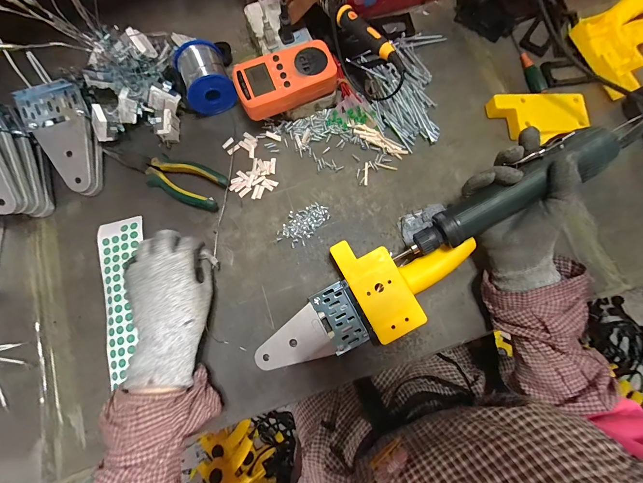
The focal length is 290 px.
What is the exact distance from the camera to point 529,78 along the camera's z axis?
0.44 metres

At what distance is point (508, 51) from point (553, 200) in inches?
11.92

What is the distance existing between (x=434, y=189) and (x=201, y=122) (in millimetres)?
353

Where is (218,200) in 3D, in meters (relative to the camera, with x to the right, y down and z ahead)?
(-0.142, -0.057, 0.405)

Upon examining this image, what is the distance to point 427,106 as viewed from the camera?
0.43 meters

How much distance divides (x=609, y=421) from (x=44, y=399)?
0.62m

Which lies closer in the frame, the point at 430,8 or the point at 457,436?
the point at 457,436

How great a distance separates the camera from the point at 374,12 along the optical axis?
45.2 cm

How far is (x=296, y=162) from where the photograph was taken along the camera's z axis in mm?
416

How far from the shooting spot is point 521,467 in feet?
0.75

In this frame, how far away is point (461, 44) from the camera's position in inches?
17.90

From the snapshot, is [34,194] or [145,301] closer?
[145,301]

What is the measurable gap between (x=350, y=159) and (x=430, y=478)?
0.36 metres

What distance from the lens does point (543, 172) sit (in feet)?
0.96

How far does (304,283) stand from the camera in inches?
15.05

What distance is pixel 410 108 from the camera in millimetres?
426

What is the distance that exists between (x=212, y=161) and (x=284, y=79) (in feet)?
0.48

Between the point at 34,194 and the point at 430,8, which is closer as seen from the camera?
the point at 34,194

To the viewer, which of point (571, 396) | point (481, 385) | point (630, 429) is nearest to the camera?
point (630, 429)

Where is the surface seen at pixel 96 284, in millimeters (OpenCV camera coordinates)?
(-291, 55, 377)

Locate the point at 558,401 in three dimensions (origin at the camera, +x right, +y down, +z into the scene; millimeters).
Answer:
(269, 181, 332)

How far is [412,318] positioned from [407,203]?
15.9cm

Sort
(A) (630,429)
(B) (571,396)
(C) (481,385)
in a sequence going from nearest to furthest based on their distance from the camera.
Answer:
(A) (630,429) < (B) (571,396) < (C) (481,385)
